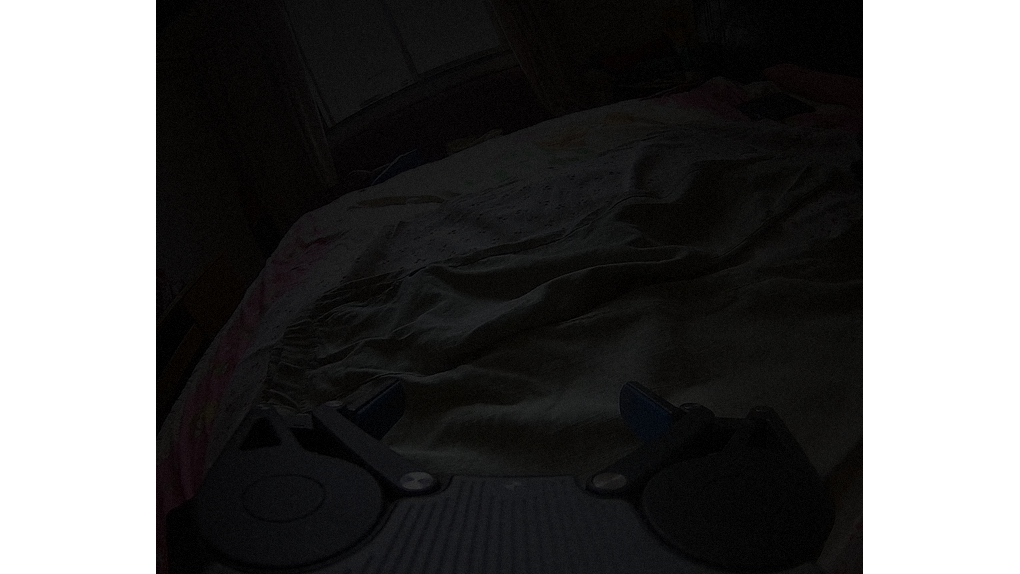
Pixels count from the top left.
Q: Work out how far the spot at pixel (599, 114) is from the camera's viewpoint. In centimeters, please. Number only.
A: 86.8
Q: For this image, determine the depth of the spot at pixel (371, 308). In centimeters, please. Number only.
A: 33.4
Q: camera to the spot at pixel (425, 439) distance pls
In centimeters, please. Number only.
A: 19.0
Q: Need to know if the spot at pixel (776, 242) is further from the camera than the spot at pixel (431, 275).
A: No.
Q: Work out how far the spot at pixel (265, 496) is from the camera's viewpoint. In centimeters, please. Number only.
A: 4.3
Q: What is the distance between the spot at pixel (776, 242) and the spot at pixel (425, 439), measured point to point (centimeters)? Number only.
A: 33.2
